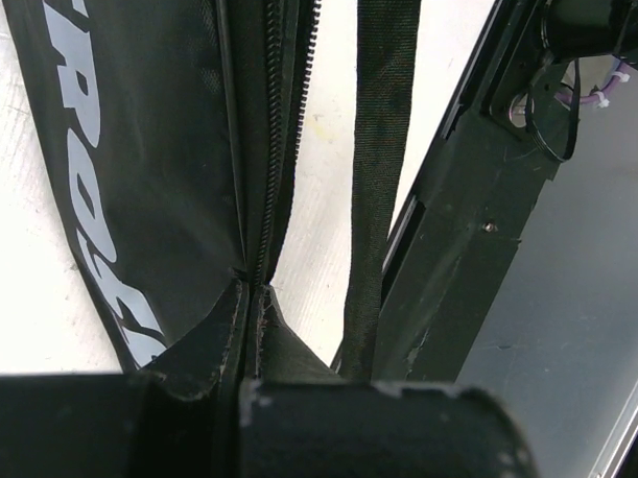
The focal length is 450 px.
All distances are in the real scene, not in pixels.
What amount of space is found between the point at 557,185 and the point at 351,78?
0.269 meters

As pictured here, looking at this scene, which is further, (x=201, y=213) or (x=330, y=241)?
(x=330, y=241)

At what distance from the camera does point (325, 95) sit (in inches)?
12.65

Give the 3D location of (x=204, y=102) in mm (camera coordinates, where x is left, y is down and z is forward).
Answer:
(32, -38, 125)

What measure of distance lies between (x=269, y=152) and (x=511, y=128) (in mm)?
360

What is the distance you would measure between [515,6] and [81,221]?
37.4 centimetres

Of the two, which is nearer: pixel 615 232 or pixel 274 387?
pixel 274 387

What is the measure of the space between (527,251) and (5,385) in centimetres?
50.9

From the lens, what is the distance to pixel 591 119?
1.577ft

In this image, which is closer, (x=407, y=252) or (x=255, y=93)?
(x=255, y=93)

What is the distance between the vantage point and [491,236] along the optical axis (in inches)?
17.64

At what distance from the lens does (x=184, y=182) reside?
15.1cm

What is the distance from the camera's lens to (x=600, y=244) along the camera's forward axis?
1.804 feet

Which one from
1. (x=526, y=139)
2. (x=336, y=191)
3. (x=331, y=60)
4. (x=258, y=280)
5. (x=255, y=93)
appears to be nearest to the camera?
(x=255, y=93)

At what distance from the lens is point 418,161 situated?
380 mm

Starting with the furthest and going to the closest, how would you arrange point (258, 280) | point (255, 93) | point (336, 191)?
point (336, 191)
point (258, 280)
point (255, 93)

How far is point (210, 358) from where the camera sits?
0.083 metres

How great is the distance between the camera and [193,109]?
13.1cm

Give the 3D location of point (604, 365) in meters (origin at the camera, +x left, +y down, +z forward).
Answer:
(-0.371, 0.166, 0.631)

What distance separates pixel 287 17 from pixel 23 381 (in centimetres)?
9.3

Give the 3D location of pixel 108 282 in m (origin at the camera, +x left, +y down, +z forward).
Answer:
(0.117, 0.024, 0.240)

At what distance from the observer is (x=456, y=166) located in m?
0.404

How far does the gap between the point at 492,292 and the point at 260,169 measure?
0.407 m
